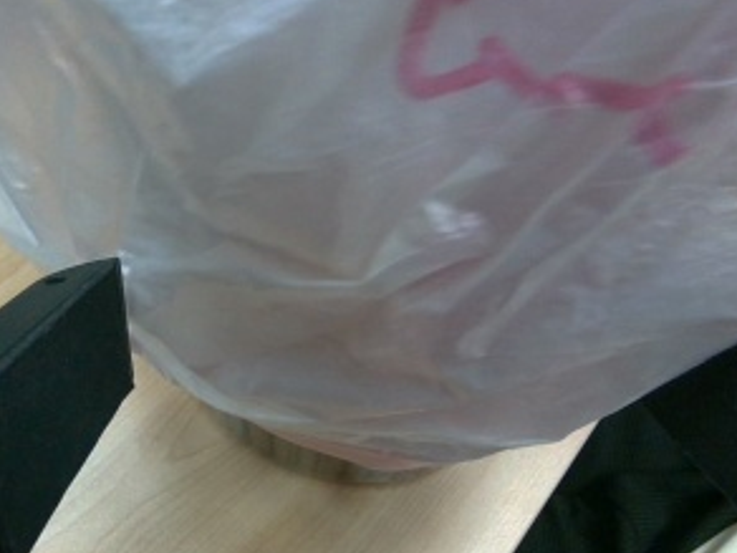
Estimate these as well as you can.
[request] Estimate the distance between the camera and pixel column 193, row 518. [centimeters] No need to be exact. Tell me briefly.
[reply] 21 cm.
[request] Which has the lower depth value, pixel column 516, row 498 or pixel column 8, row 438? Tell me briefly.
[reply] Closer: pixel column 8, row 438
[request] Please tell me the depth of pixel column 677, row 465 as seen from the camera. [centimeters] No need to be exact. Tell me briefly.
[reply] Around 32 cm.
[request] Please compute the straight-line distance between pixel column 677, row 465 and pixel column 8, row 438. [centimeters] No need to be exact. Answer in a sentence.
[reply] The distance is about 35 cm.
[request] What's the camera's distance to pixel column 97, row 491? [centimeters] No need to be exact. Tell me briefly.
[reply] Estimated at 21 cm.
[request] Depth to pixel column 609, row 433, please. [centimeters] No need to be exact. Answer in a sentence.
[reply] It's 33 cm away.
